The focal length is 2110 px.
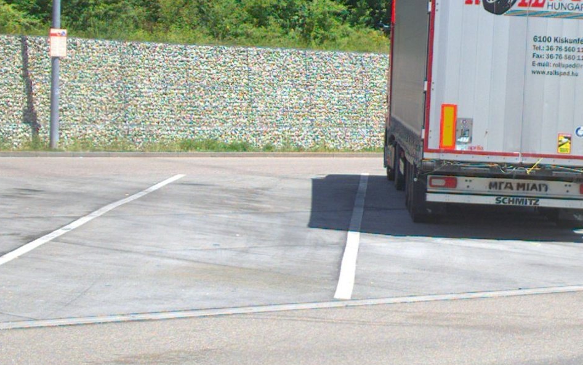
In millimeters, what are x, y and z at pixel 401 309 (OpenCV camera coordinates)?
(951, 1083, 18181)

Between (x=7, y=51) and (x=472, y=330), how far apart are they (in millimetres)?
33444

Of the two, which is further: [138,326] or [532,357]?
[138,326]

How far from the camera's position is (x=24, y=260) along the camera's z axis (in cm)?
2140

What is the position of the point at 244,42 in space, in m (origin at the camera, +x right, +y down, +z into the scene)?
(-1.21, -3.57, 54.54)

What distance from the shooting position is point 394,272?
21.7 meters

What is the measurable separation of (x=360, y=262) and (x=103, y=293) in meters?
4.48

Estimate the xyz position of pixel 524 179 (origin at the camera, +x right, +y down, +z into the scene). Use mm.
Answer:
(2979, -34, 26826)

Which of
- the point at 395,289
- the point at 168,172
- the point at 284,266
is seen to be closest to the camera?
the point at 395,289

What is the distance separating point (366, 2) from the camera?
60.6 meters

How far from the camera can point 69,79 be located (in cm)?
4916

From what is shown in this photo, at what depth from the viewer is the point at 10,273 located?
20.4m

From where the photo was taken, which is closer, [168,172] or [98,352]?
[98,352]

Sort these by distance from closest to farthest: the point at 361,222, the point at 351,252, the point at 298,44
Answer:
the point at 351,252
the point at 361,222
the point at 298,44

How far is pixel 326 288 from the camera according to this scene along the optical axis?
20.0 m

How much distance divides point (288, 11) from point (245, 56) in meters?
4.71

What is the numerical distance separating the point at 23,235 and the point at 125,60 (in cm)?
2609

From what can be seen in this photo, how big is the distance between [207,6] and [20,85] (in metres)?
7.88

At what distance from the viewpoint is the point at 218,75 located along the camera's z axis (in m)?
52.3

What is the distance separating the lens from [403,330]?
15874 mm

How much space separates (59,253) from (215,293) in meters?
3.83

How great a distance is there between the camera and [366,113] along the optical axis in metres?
55.4
